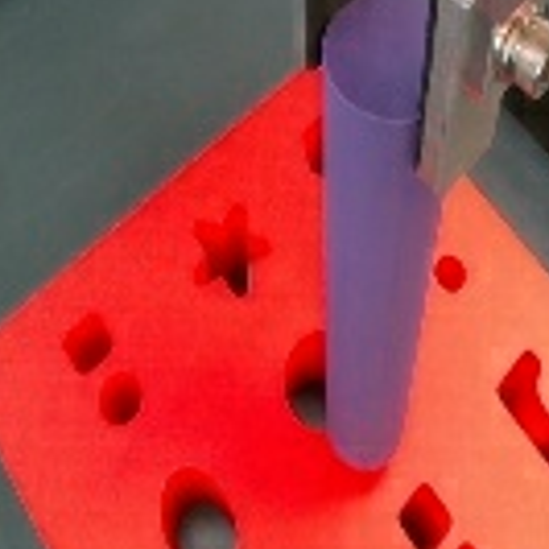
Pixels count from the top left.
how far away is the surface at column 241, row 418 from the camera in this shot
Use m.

0.280 m

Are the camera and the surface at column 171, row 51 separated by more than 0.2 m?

Yes

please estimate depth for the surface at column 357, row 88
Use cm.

14.5 cm

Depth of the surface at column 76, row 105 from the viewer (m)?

0.393 m

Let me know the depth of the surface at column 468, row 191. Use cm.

31.7 cm

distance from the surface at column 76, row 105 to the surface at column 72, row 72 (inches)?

0.8 in

